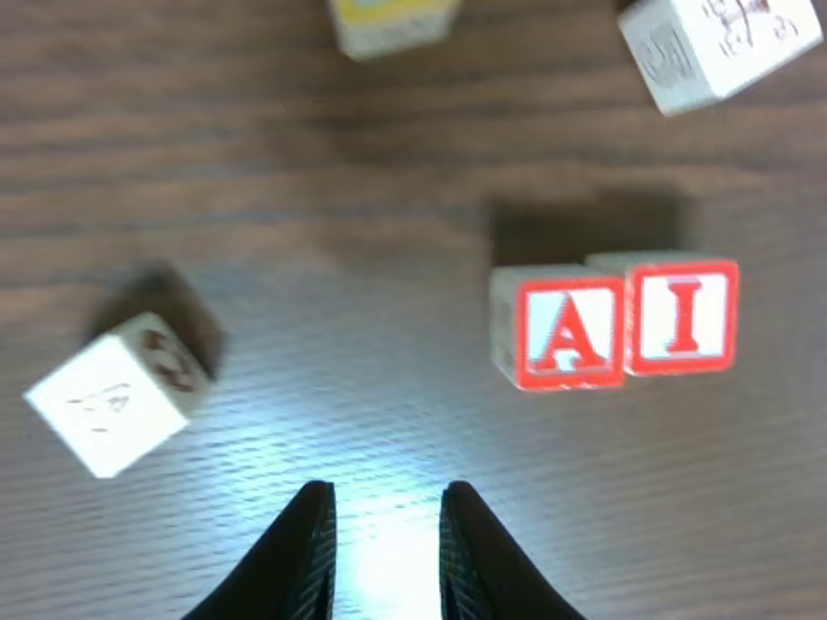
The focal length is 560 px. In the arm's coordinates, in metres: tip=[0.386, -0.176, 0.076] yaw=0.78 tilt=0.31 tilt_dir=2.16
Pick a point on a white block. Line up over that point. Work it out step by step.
White block: at (385, 26)
Where the gripper would land: (364, 377)
Offset right in the image ~ 0.004 m
Offset up in the image ~ 0.096 m
Image right, in the arm's axes = (cos(yaw), sin(yaw)) = (cos(0.78), sin(0.78)) = (0.711, 0.703)
Image up, in the arm's axes = (-sin(yaw), cos(yaw)) = (-0.703, 0.711)
Move = offset right * image right + offset up * image up = 0.004 * (0.711, 0.703) + 0.096 * (-0.703, 0.711) = (-0.065, 0.071) m
New position = tip + move = (0.386, -0.176) + (-0.065, 0.071) = (0.321, -0.105) m
Distance to move = sqrt((-0.065)**2 + 0.071**2) = 0.096 m
Lined up to begin with (within 0.02 m)? 0.096 >= 0.02, so no
